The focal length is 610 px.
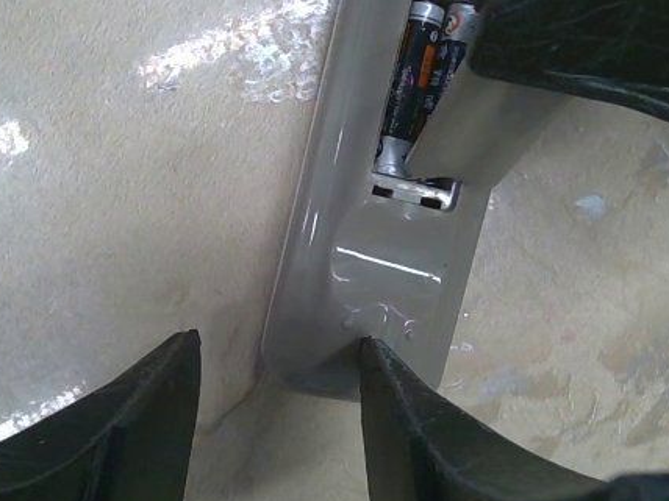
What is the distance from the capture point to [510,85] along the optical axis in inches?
4.60

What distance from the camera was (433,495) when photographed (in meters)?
0.07

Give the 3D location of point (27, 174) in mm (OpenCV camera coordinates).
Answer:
(-77, -19, 149)

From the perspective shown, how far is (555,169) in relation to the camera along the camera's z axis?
181 mm

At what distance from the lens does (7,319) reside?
153 millimetres

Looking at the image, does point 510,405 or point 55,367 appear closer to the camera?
point 55,367

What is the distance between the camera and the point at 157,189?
157mm

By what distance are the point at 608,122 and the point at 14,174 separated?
0.17 m

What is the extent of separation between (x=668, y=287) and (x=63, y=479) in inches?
7.38

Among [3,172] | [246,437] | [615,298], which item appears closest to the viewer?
[3,172]

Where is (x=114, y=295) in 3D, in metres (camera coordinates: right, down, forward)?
(-0.058, 0.012, 0.158)

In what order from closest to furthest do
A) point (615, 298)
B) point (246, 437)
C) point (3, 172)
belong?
point (3, 172) < point (246, 437) < point (615, 298)

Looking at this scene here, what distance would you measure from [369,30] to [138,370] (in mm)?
94

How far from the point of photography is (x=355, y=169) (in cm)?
14.8

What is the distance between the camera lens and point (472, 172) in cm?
14.5

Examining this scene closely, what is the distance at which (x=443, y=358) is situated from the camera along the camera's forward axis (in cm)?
16.6

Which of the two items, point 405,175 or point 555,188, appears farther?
point 555,188

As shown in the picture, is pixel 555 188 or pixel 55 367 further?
pixel 555 188

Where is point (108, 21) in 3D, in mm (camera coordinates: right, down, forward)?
(-56, -57, 149)

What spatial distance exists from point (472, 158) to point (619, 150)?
0.07m

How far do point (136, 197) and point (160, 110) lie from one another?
0.91 inches

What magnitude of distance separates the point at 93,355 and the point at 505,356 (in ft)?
0.39

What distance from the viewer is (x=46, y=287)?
6.05 inches
